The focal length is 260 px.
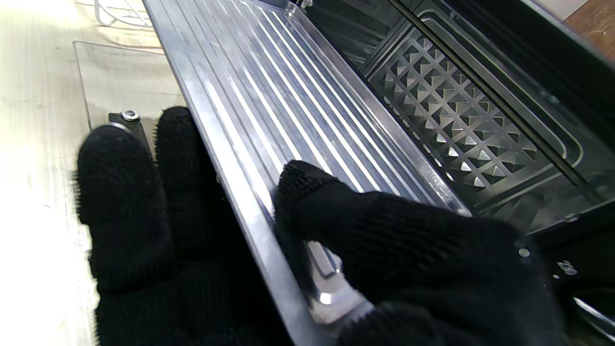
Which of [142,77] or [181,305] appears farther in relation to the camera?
[142,77]

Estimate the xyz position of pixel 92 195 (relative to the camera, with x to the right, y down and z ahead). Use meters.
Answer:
(-0.047, 0.006, 0.061)

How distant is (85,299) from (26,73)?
0.16 m

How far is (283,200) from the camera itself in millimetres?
96

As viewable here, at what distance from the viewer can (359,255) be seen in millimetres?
68

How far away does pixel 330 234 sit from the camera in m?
0.08

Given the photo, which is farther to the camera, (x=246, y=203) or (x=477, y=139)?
(x=477, y=139)

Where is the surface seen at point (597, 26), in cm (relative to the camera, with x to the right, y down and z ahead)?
(34.9, -16.9, 29.4)

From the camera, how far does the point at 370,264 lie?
0.217 ft

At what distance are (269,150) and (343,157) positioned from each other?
0.164 feet

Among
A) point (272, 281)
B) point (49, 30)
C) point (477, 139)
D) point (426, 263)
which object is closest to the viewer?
point (426, 263)

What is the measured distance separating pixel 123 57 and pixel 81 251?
0.18 m

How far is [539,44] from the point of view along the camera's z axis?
0.12 meters

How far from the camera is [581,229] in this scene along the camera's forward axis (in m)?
0.11

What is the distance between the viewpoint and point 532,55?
4.69 inches

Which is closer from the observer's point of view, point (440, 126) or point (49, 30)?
point (49, 30)

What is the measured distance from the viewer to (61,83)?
187 millimetres

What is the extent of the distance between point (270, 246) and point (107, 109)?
7.21 inches

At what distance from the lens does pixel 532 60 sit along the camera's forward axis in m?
0.12

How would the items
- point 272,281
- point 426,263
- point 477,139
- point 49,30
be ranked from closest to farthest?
point 426,263 → point 272,281 → point 49,30 → point 477,139

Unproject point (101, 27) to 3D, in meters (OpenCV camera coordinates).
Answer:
(-0.180, -0.134, 0.240)

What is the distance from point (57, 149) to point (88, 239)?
64 millimetres

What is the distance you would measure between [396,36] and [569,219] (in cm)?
27.6
